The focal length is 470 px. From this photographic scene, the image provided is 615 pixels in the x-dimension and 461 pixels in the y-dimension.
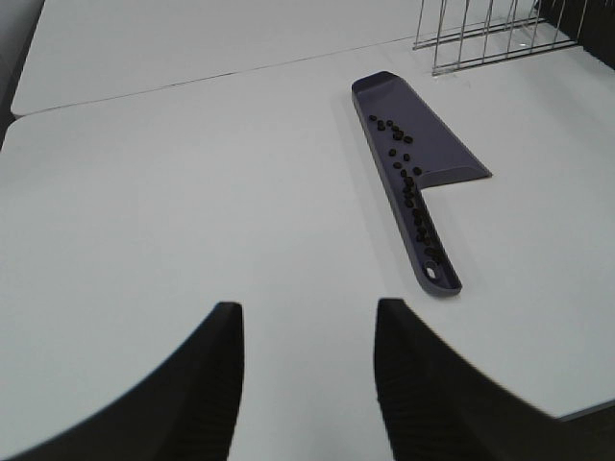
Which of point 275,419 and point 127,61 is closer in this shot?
point 275,419

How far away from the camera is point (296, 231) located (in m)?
0.466

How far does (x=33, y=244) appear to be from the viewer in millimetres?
483

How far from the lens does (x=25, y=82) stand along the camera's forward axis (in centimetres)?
69.3

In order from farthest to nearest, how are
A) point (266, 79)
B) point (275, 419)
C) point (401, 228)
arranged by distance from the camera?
point (266, 79) → point (401, 228) → point (275, 419)

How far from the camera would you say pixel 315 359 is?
37.5 cm

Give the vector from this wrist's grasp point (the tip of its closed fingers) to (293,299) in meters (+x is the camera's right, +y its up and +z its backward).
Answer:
(-0.011, -0.046, -0.293)

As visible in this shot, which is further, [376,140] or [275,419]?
[376,140]

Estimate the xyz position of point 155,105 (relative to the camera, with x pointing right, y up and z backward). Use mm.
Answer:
(-199, 138, -630)

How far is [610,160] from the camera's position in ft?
1.632

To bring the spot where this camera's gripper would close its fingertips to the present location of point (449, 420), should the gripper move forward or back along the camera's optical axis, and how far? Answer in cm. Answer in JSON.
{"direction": "back", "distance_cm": 5.1}

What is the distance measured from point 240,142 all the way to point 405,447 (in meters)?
0.497

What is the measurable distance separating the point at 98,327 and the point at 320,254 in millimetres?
204

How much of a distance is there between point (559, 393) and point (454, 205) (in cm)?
19.2

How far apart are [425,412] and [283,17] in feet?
2.513

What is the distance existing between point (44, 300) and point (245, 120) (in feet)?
0.977

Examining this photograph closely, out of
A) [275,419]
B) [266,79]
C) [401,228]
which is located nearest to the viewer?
[275,419]

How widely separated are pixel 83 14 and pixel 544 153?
76.3 centimetres

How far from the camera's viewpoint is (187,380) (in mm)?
81

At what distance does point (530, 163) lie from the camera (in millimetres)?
503

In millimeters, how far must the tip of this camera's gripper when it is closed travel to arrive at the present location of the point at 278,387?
264

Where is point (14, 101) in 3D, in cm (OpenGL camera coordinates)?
(-40.2, 15.0, -66.2)

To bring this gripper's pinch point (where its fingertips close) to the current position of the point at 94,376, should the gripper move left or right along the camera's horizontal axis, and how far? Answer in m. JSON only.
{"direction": "left", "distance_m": 0.168}

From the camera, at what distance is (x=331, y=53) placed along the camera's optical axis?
68.3 cm

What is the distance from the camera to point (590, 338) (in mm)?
369

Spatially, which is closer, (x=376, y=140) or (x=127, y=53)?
(x=376, y=140)

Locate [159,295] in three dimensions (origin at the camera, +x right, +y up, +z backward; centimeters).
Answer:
(-13.1, -7.7, -42.9)
